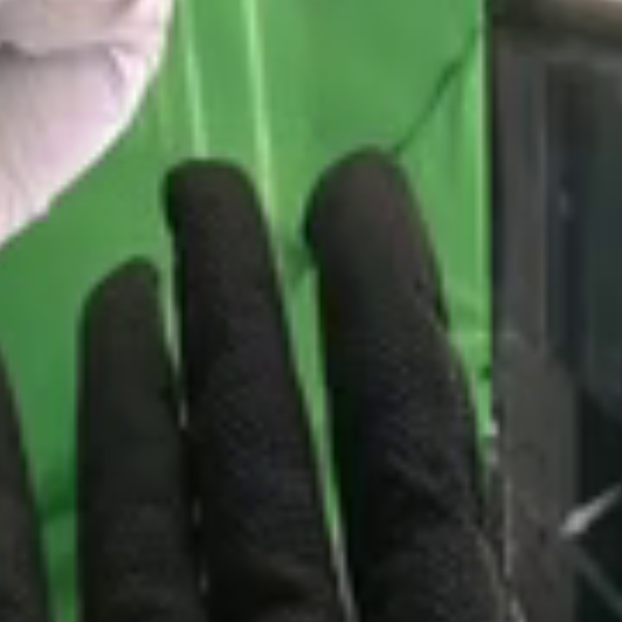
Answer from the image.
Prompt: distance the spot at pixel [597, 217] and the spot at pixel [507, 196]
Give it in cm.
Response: Approximately 41 cm.

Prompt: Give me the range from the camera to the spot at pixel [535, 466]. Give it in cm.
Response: 311 cm or so.

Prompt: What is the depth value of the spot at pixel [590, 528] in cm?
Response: It's roughly 296 cm from the lens.

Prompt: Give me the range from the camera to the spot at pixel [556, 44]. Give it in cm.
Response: Around 261 cm.

